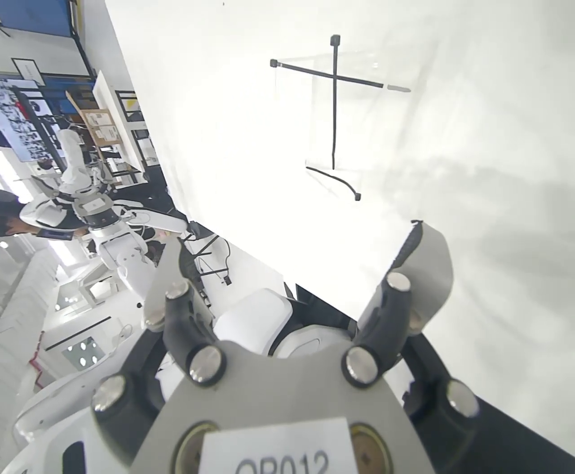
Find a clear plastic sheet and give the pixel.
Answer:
(372,113)

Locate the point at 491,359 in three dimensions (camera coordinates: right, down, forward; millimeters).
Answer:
(156, 105, 158)

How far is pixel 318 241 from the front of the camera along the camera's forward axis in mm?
253

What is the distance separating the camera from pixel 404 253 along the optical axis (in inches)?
3.53

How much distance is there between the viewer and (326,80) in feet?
0.573

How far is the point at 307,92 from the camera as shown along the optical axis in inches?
7.54

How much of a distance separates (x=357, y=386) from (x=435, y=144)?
152mm

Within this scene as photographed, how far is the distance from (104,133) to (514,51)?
2.040 metres

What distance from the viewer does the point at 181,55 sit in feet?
1.084

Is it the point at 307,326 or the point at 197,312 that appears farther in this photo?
the point at 307,326

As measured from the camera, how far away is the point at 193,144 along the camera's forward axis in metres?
0.426

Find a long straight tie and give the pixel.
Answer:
(300, 68)

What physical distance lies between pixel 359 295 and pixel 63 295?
663.7cm

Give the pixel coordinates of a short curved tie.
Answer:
(335, 176)

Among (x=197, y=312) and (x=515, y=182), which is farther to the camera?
(x=515, y=182)

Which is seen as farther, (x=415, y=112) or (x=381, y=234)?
(x=381, y=234)

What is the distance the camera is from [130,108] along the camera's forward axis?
2.428 metres

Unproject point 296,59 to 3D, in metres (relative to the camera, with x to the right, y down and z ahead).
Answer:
(0.005, -0.155, 0.187)

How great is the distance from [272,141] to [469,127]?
0.614 ft

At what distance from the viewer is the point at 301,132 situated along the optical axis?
0.214m
